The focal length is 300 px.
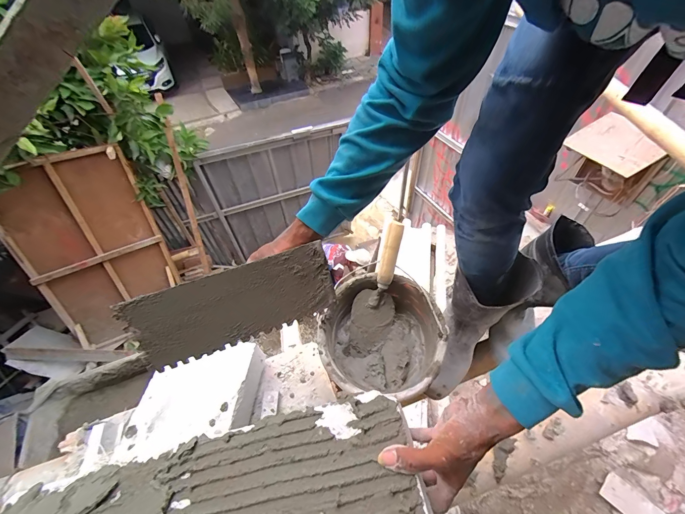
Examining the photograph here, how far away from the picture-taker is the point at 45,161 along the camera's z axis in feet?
6.638

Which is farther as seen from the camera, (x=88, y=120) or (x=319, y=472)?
(x=88, y=120)

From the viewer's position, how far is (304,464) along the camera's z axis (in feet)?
1.178

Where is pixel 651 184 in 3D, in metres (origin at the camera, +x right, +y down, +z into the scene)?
(1.768, -0.413, 1.745)

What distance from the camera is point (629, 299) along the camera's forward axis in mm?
266

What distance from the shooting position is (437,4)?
0.234 m

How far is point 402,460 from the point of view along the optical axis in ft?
1.062

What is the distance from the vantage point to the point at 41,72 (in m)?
0.306

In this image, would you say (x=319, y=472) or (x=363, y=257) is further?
(x=363, y=257)

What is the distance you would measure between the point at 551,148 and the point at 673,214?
123 millimetres

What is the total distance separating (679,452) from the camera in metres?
1.788

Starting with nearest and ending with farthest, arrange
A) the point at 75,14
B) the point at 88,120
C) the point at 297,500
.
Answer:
the point at 75,14
the point at 297,500
the point at 88,120

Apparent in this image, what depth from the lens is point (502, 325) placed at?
0.658 m

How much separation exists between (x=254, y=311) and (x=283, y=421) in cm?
14.8

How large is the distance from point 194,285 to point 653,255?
1.507 ft

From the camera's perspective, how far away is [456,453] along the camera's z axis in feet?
1.028

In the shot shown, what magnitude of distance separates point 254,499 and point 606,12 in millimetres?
552

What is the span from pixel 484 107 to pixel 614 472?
2456 mm

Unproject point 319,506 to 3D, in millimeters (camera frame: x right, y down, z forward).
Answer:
(-24, 270, 330)

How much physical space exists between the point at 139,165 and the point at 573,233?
9.170 feet

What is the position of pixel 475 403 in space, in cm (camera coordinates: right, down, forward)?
(15.0, 16.5, 34.4)

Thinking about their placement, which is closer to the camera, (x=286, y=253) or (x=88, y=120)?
(x=286, y=253)

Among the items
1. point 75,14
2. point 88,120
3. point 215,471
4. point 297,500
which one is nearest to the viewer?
point 75,14
